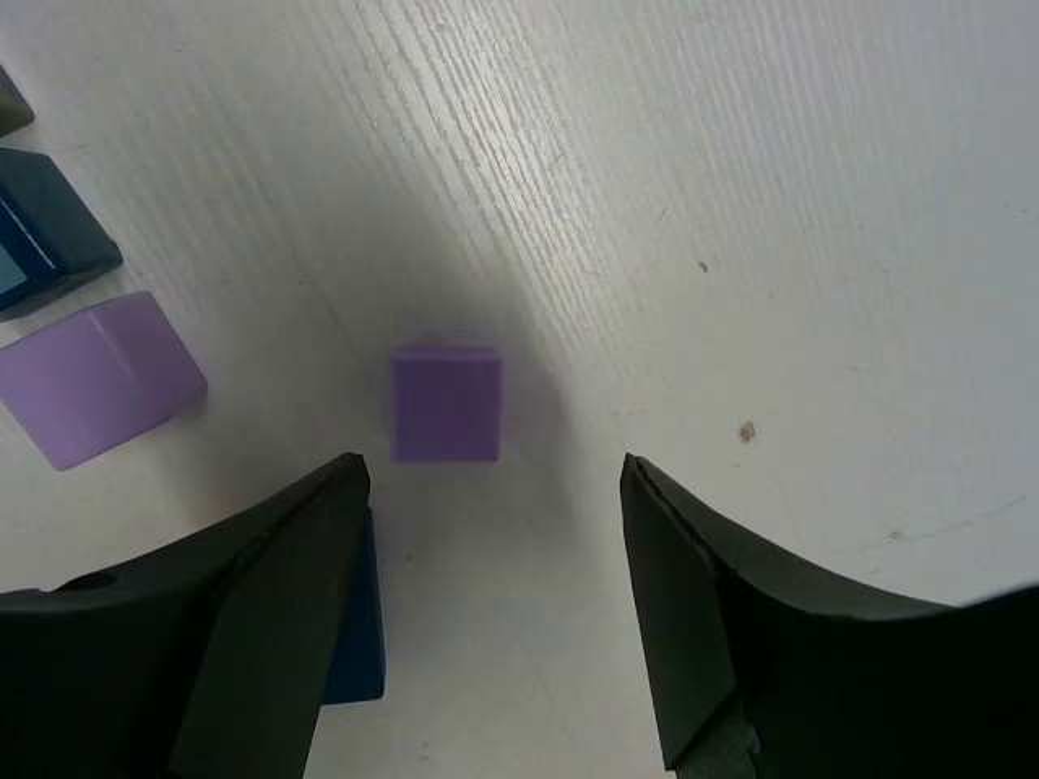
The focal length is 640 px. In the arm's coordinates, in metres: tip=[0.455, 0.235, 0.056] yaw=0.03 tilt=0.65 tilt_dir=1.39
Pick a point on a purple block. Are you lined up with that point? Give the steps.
Purple block: at (106, 374)
Where the gripper would land if it went straight down: (482, 436)
Offset right in the picture: about -0.086 m
Offset up in the picture: about 0.024 m
Picture right, in the arm's axes = (cos(yaw), sin(yaw)) = (cos(0.03), sin(0.03)) = (1.000, 0.030)
Picture up, in the arm's axes = (-sin(yaw), cos(yaw)) = (-0.030, 1.000)
Move = offset right * picture right + offset up * picture up = -0.086 * (1.000, 0.030) + 0.024 * (-0.030, 1.000) = (-0.087, 0.021) m
Goal = tip + move = (0.455, 0.235) + (-0.087, 0.021) = (0.368, 0.256) m
Distance to move = sqrt((-0.087)^2 + 0.021^2) = 0.089 m
Lined up (within 0.02 m)? 0.089 >= 0.02, so no
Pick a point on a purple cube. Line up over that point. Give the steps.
Purple cube: at (445, 385)
Where the gripper would land if it went straight down: (482, 436)
Offset right in the picture: about -0.010 m
Offset up in the picture: about 0.015 m
Picture right, in the arm's axes = (cos(yaw), sin(yaw)) = (cos(0.03), sin(0.03)) = (1.000, 0.030)
Picture up, in the arm's axes = (-sin(yaw), cos(yaw)) = (-0.030, 1.000)
Move = offset right * picture right + offset up * picture up = -0.010 * (1.000, 0.030) + 0.015 * (-0.030, 1.000) = (-0.010, 0.015) m
Goal = tip + move = (0.455, 0.235) + (-0.010, 0.015) = (0.445, 0.250) m
Distance to move = sqrt((-0.010)^2 + 0.015^2) = 0.018 m
Already lined up (within 0.02 m)? 0.018 < 0.02, so yes
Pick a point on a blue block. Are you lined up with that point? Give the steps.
Blue block: at (359, 661)
Where the gripper would land if it went straight down: (482, 436)
Offset right in the picture: about -0.037 m
Offset up in the picture: about -0.070 m
Picture right, in the arm's axes = (cos(yaw), sin(yaw)) = (cos(0.03), sin(0.03)) = (1.000, 0.030)
Picture up, in the arm's axes = (-sin(yaw), cos(yaw)) = (-0.030, 1.000)
Move = offset right * picture right + offset up * picture up = -0.037 * (1.000, 0.030) + (-0.070) * (-0.030, 1.000) = (-0.035, -0.071) m
Goal = tip + move = (0.455, 0.235) + (-0.035, -0.071) = (0.420, 0.164) m
Distance to move = sqrt((-0.035)^2 + (-0.071)^2) = 0.079 m
Lined up (within 0.02 m)? 0.079 >= 0.02, so no
